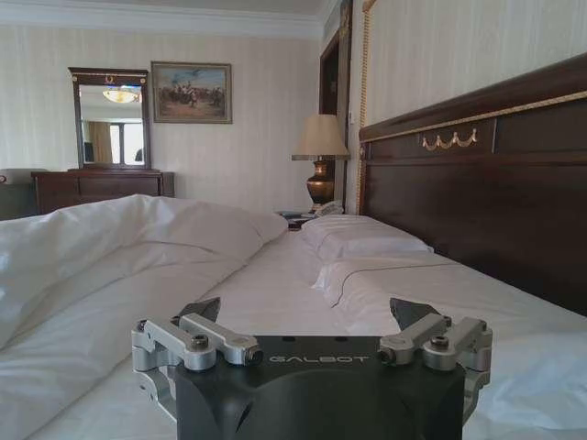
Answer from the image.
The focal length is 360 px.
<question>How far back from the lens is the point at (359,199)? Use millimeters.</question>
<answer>around 2183 millimeters</answer>
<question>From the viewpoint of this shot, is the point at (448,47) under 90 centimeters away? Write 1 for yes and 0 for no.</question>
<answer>0</answer>
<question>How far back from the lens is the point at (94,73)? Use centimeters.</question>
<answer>around 345.2 centimeters</answer>
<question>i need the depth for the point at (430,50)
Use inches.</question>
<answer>around 56.7 inches</answer>
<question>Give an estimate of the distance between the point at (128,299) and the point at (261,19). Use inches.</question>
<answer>around 142.6 inches</answer>
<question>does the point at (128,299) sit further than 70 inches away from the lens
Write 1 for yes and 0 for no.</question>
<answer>0</answer>
